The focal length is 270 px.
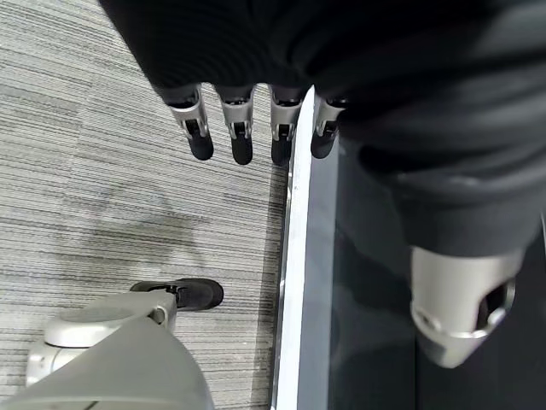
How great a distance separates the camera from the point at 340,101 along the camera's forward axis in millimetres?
71

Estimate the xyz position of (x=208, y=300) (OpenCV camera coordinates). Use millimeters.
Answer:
(-144, 166, 554)

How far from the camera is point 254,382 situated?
0.616 metres

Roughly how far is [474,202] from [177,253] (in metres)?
0.596

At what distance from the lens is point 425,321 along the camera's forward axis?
105 millimetres

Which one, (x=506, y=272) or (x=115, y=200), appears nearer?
(x=506, y=272)

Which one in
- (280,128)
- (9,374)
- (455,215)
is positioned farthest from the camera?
(9,374)

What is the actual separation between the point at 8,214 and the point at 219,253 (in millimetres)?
399

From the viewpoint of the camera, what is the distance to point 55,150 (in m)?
0.535

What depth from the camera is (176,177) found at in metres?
0.609

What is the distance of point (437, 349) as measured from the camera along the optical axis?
110 mm

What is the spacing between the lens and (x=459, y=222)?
0.070 metres

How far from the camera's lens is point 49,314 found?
1.639 ft

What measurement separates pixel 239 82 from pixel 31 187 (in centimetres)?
63.1

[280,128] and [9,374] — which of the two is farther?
[9,374]

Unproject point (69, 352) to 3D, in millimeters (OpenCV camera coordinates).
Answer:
(-169, 107, 215)

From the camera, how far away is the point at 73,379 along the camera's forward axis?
0.381 feet

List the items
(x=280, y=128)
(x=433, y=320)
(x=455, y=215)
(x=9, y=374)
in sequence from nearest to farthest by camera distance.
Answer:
(x=455, y=215) → (x=433, y=320) → (x=280, y=128) → (x=9, y=374)

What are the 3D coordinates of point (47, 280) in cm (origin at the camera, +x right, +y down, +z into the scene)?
(-43.8, 11.4, 50.5)

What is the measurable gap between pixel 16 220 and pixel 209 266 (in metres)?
0.369

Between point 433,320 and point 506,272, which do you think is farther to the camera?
point 433,320

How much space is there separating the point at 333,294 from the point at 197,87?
0.501 m

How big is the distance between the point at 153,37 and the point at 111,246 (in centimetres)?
58.1
